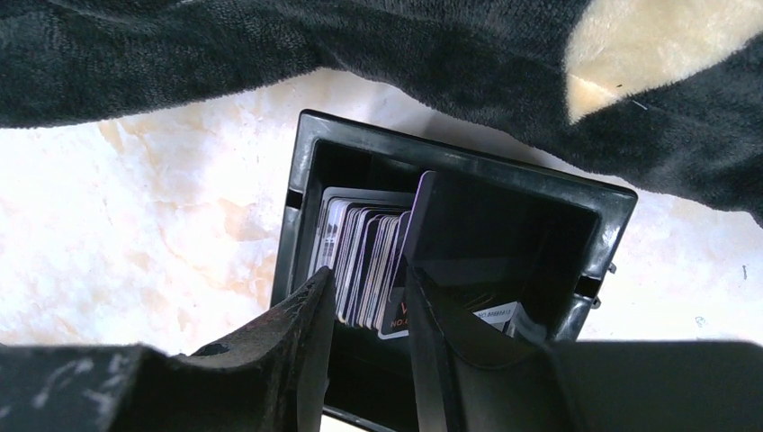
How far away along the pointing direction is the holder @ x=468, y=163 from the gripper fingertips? around 0.9in
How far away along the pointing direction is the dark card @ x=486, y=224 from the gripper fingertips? around 0.9in
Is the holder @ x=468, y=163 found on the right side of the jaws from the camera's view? yes
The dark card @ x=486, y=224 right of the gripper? yes
